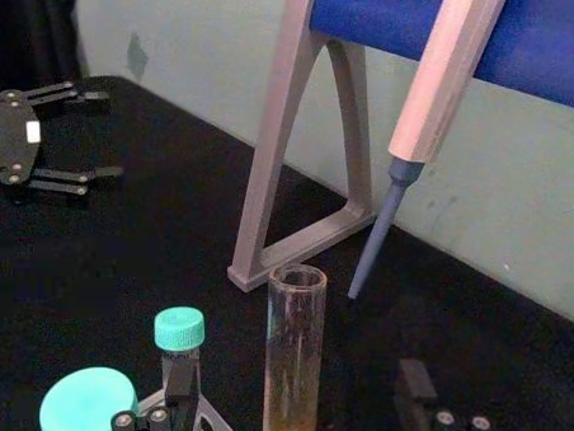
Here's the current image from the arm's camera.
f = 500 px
Seen from the camera, the spot at (511, 267) lies at a depth of 42.6 cm.
Seen from the camera, the spot at (481, 355) lies at a depth of 36.5 cm.
Seen from the camera, the spot at (420, 284) lies at a depth of 42.8 cm.
Seen from the camera, the spot at (563, 307) lies at a depth of 40.4 cm.
